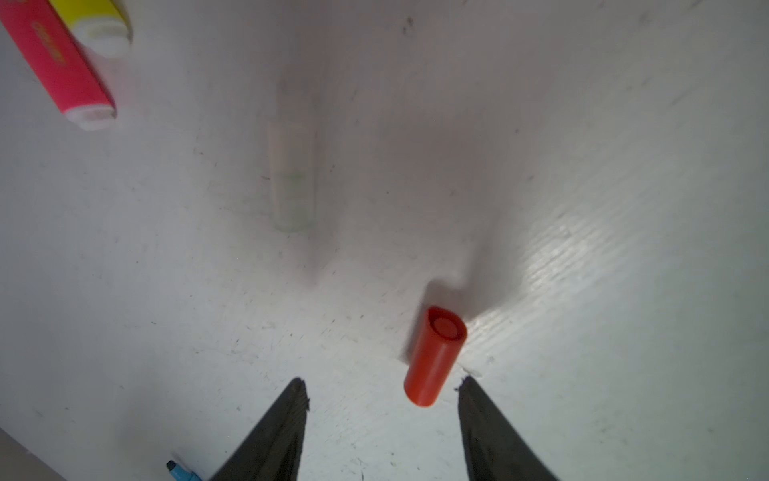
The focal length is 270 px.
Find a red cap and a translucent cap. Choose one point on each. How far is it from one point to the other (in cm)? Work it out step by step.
Red cap: pixel (432, 358), depth ≈ 10.4 cm
Translucent cap: pixel (291, 174), depth ≈ 10.4 cm
Difference in the image plane ≈ 8.5 cm
Depth difference = 10.4 − 10.4 = 0.0 cm
Distance = √(difference in the image plane² + depth difference²) = √(8.5² + 0.0²) = 8.5 cm
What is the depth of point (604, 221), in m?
0.08
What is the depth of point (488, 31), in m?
0.07
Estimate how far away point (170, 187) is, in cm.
12.7
